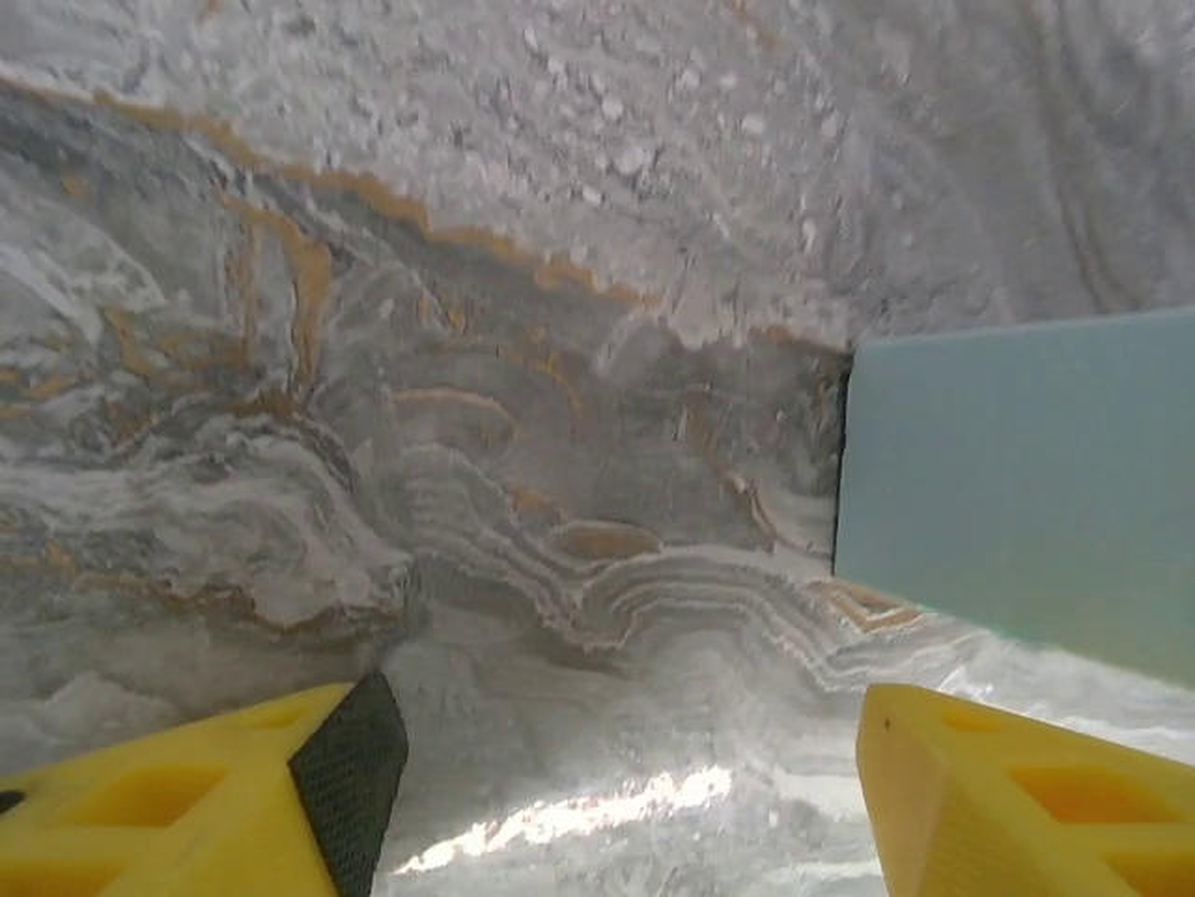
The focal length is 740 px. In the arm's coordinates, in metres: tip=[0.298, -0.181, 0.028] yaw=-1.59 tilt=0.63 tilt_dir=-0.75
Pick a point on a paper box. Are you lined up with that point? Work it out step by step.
Paper box: at (1018, 490)
Where the gripper would land if lowered straight down: (574, 693)
Offset right in the picture ≈ 0.044 m
Offset up in the picture ≈ 0.029 m
Picture right, in the arm's axes = (cos(yaw), sin(yaw)) = (cos(-1.59), sin(-1.59)) = (-0.019, -1.000)
Picture up, in the arm's axes = (-sin(yaw), cos(yaw)) = (1.000, -0.019)
Move = offset right · picture right + offset up · picture up = 0.044 · (-0.019, -1.000) + 0.029 · (1.000, -0.019) = (0.028, -0.045) m
Goal = tip + move = (0.298, -0.181) + (0.028, -0.045) = (0.326, -0.226) m
Length of the move = √(0.028² + (-0.045)²) = 0.053 m
Lined up (within 0.02 m)? 0.053 ≥ 0.02, so no
